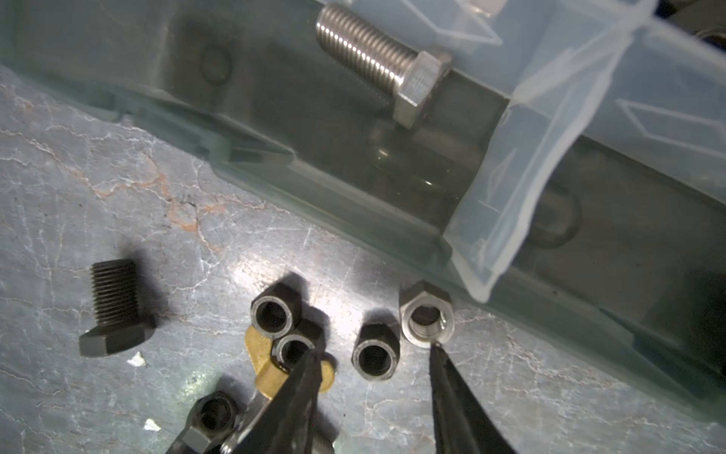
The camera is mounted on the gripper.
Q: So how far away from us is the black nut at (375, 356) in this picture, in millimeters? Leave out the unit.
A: 125
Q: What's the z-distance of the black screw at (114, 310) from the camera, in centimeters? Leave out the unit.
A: 12.4
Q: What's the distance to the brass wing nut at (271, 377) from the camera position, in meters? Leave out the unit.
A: 0.121
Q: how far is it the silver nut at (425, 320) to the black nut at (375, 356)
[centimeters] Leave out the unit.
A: 2.9
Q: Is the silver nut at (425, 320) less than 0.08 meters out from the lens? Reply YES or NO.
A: NO
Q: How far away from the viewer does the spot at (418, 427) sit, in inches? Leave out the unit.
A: 5.3
